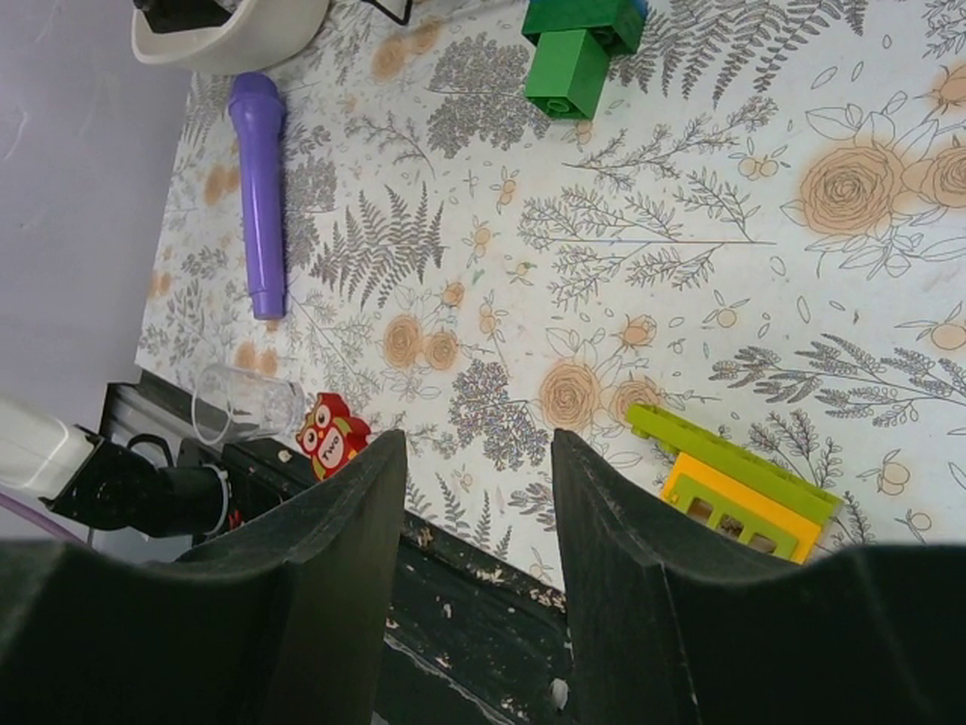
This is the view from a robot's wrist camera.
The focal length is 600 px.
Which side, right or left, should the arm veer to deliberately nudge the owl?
left
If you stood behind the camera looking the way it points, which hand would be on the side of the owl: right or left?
left
